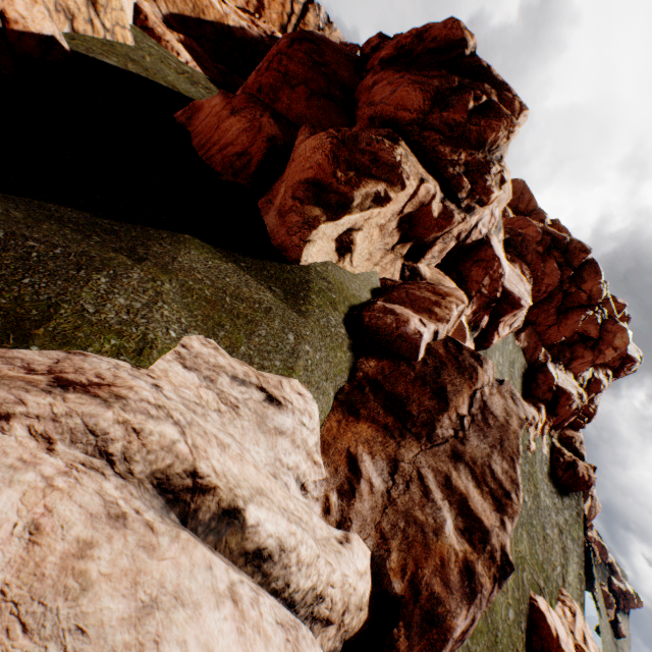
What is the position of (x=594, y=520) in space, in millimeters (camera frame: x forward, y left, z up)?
(59781, -49226, -35589)

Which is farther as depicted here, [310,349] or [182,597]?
[310,349]

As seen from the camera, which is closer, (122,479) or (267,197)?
(122,479)

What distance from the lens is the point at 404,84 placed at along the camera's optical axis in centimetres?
832

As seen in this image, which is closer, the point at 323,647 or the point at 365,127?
the point at 323,647

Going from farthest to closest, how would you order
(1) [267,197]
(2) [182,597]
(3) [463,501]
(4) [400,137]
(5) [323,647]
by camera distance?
(1) [267,197], (4) [400,137], (3) [463,501], (5) [323,647], (2) [182,597]

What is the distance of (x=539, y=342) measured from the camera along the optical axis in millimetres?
42438

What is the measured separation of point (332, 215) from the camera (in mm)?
6508

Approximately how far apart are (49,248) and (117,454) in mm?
2752

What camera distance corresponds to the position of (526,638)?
95.1 ft

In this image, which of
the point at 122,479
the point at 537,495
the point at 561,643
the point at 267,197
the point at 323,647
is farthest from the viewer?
the point at 537,495

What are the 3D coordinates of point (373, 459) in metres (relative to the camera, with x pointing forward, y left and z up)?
(4.35, -0.63, -1.79)

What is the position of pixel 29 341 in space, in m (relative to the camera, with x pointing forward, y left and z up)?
(2.63, 2.40, -0.13)

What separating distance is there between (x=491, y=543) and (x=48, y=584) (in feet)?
15.4

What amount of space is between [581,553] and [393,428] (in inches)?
2231

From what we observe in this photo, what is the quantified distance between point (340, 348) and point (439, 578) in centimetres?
303

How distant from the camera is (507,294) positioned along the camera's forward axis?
20688mm

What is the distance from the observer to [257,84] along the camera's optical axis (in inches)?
472

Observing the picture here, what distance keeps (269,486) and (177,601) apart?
124 cm

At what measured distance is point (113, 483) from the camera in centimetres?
193

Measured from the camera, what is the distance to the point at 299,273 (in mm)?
5805

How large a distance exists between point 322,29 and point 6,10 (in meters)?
58.3

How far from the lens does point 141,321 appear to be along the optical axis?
10.9ft
